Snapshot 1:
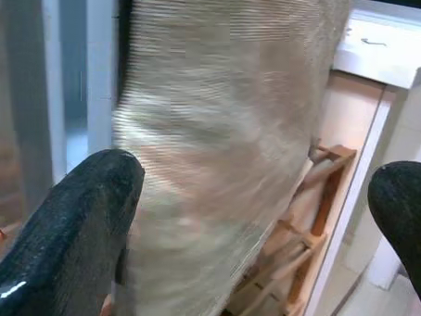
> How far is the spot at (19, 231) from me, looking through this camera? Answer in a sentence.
The spot at (19, 231) sits about 0.065 m away.
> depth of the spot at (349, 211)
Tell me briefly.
0.700 m.
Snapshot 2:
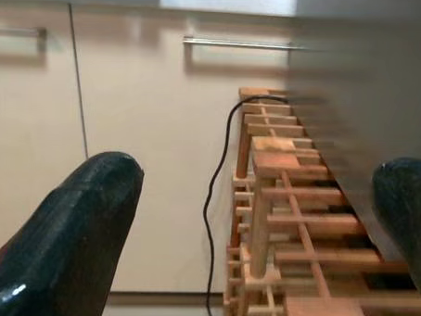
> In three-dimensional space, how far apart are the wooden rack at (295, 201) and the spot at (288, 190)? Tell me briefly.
0.020 m
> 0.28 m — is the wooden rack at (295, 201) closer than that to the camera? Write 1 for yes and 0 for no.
0
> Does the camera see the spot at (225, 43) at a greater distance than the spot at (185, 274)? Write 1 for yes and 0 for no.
0
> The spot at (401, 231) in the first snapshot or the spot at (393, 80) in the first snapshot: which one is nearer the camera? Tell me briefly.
the spot at (401, 231) in the first snapshot
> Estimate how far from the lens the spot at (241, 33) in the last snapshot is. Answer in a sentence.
It's 0.620 m away.
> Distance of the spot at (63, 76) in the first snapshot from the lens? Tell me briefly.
About 0.202 m.
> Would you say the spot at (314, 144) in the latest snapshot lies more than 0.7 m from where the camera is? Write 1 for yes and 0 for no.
0
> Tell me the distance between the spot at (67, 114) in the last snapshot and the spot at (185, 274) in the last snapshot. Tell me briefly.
approx 0.434 m
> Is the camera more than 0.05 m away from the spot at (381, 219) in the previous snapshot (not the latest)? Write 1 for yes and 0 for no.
1
